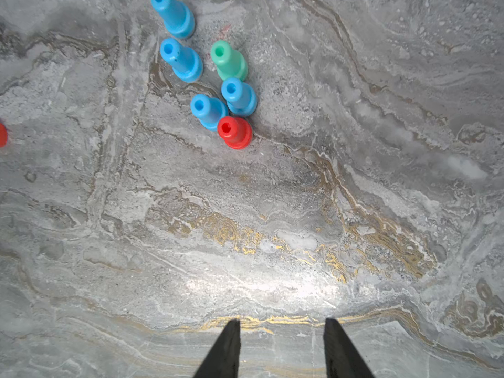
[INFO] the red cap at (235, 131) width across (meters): 0.031
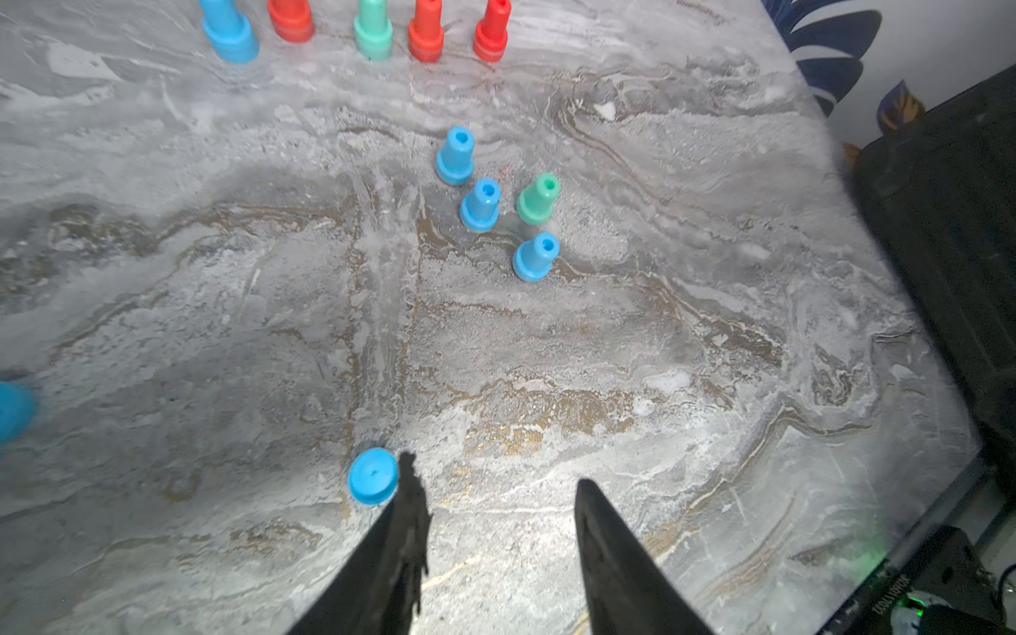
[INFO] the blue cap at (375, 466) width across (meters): 0.025
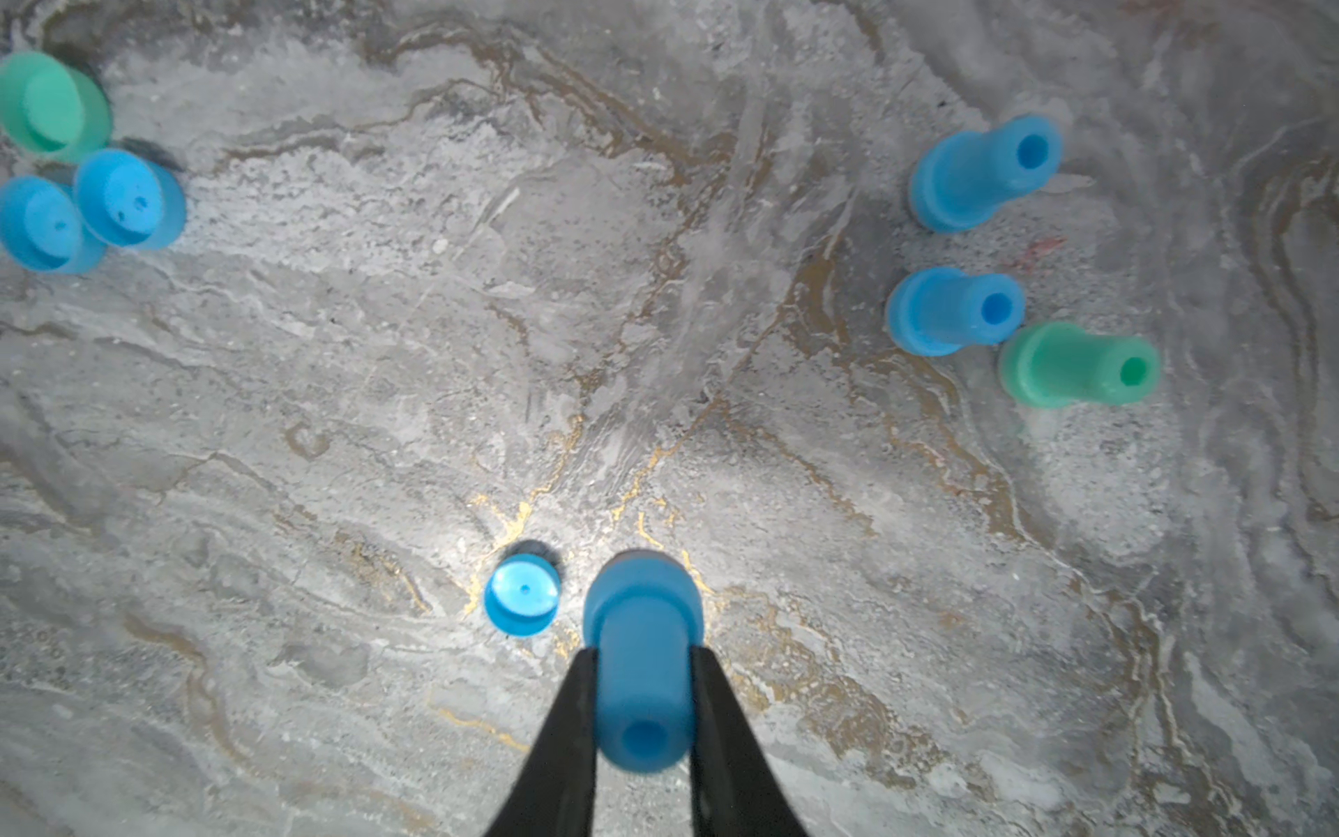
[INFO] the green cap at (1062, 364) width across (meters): 0.021
